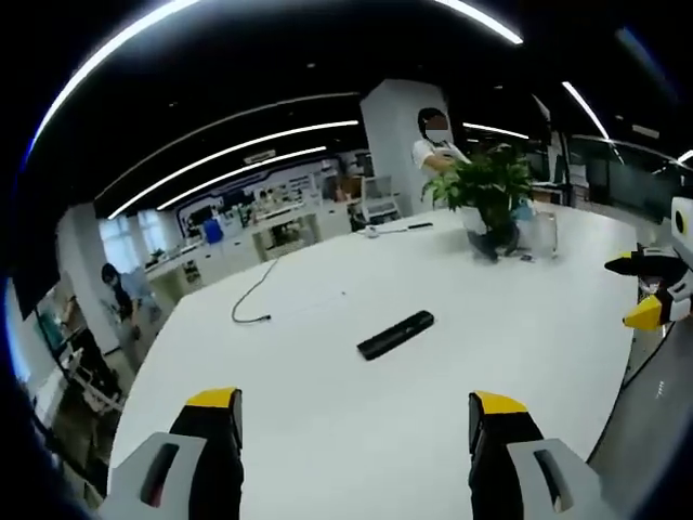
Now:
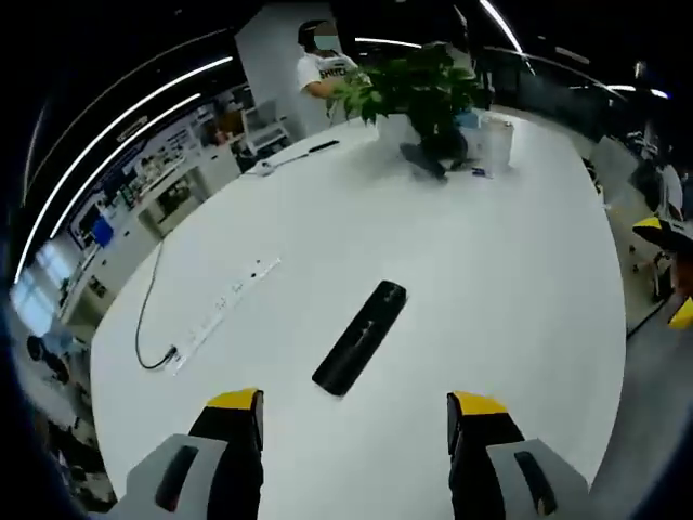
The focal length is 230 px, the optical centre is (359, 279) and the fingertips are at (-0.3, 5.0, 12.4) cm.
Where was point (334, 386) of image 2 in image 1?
[369, 352]
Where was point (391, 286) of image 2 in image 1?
[427, 314]
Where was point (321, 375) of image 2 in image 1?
[363, 346]
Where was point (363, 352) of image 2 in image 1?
[395, 341]
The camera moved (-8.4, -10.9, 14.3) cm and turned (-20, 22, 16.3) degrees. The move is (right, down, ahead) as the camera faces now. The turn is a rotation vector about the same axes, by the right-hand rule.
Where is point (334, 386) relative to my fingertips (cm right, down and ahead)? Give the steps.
Match in image 1: (369, 352)
Lens distortion: small
Corrected for the turn = (369, 352) rotated by (20, -22, -16.3) degrees = (289, 278)
Disparity in y = 278 - 386 = -108 px
Pixels from centre = 278 - 279 = -1 px
Depth = (focal length · move down - pixels from centre · move ahead) / disparity = (230 · (-10.9) - (-1) · 14.3) / (-108) = (-2507 - (-14.3)) / (-108) = -2492.7 / (-108) = 23.1 cm
Right of the camera ≈ -2.8 cm
Down from the camera ≈ 11.7 cm
Offset = (right, down, depth) - fingertips = (-2.8, 11.7, 23.1) - (-0.3, 5.0, 12.4) = (-2.5, 6.7, 10.7) cm
Between the fingers? no
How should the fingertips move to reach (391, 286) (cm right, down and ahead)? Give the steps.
Match in image 1: (427, 314)
Lens distortion: small
Corrected for the turn = (427, 314) rotated by (20, -22, -16.3) degrees = (333, 225)
Disparity in y = 225 - 286 = -61 px
Pixels from centre = 225 - 279 = -54 px
Depth = (focal length · move down - pixels from centre · move ahead) / disparity = (230 · (-10.9) - (-54) · 14.3) / (-61) = (-2507 - (-772.2)) / (-61) = -1734.8 / (-61) = 28.4 cm
Right of the camera = (x - centre x) · depth / focal length = (391 - 359) · 28.4 / 230 = 4.0 cm
Down from the camera = (y - centre y) · depth / focal length = (286 - 279) · 28.4 / 230 = 0.9 cm
Offset = (right, down, depth) - fingertips = (4.0, 0.9, 28.4) - (-0.3, 5.0, 12.4) = (4.3, -4.1, 16.0) cm
Between the fingers? no
